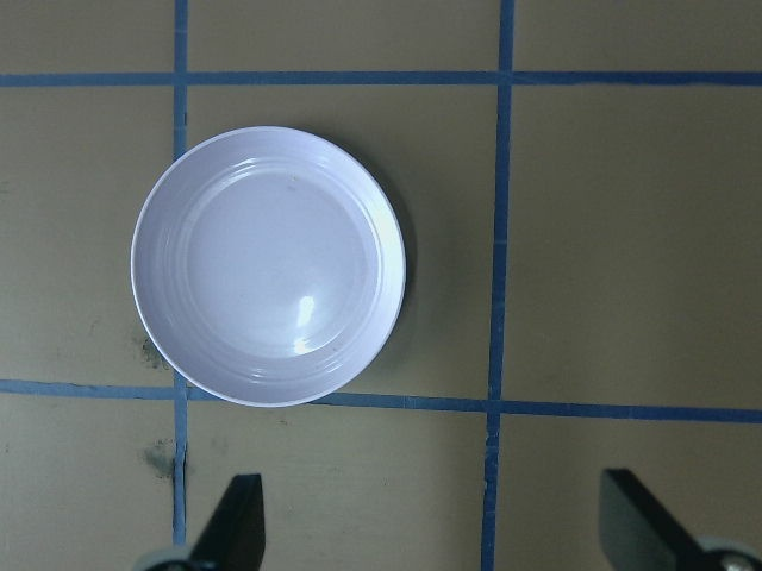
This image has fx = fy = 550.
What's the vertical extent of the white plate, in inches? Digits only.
0.9

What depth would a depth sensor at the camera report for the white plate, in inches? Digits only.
16.4

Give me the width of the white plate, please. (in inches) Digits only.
7.9

